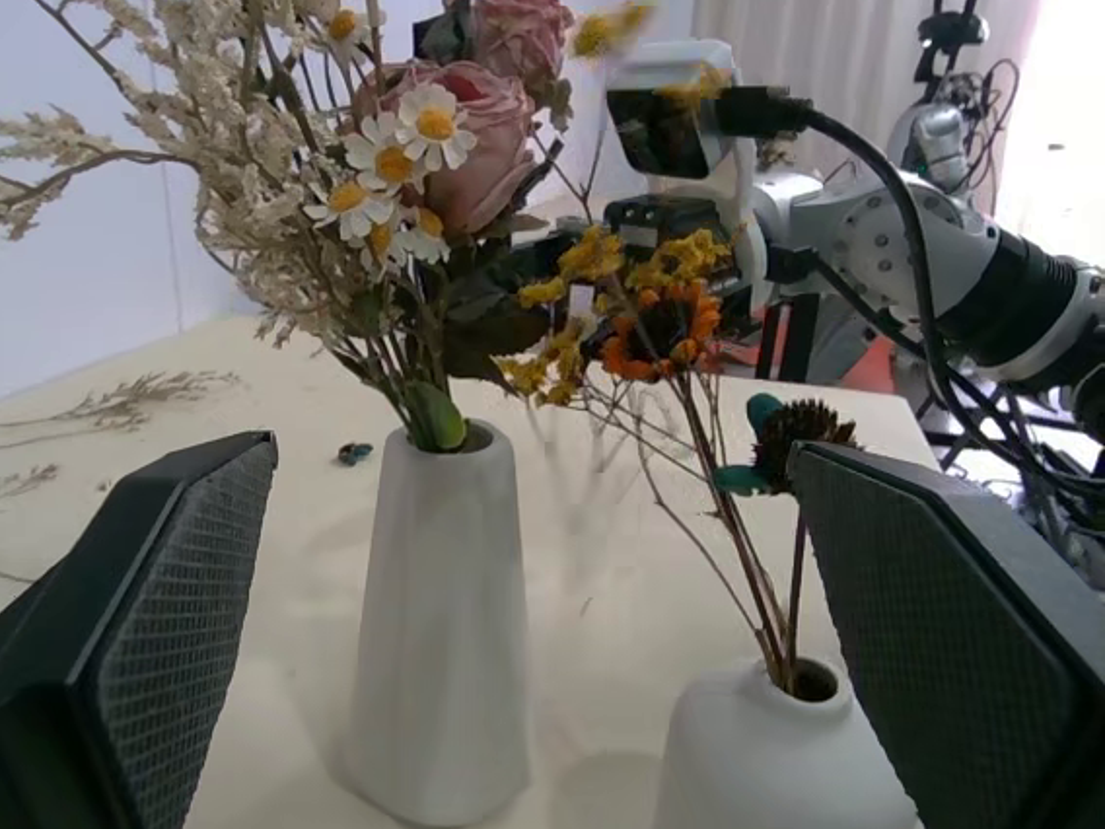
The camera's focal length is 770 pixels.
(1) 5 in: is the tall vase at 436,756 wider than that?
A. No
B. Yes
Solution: A. No
